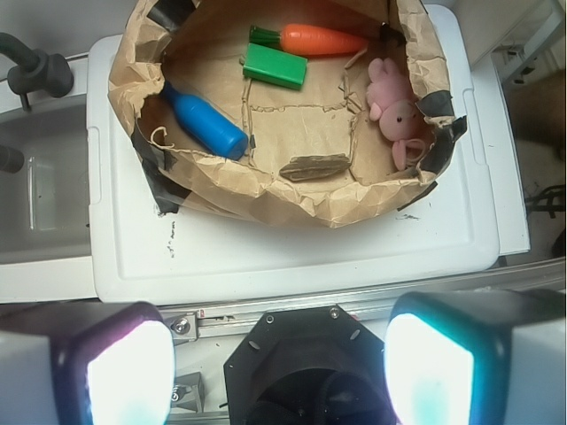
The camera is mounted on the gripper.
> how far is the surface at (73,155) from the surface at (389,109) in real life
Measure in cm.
About 33 centimetres apart.
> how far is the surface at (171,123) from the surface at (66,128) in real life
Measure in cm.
About 13 centimetres apart.
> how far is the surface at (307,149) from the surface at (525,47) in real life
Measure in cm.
About 28 centimetres apart.
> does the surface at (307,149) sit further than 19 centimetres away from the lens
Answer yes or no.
yes
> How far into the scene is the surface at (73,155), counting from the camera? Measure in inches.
Somewhere near 12 inches.
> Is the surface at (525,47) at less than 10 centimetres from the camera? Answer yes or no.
no
